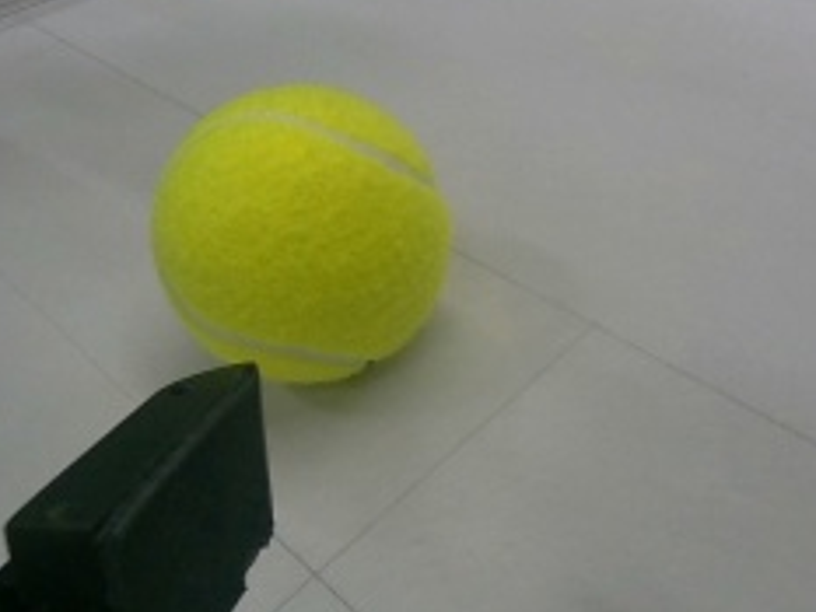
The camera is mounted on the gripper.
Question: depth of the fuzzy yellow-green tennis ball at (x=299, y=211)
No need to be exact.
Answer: 6 in.

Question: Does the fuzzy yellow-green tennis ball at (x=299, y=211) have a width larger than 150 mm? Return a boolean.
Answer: False

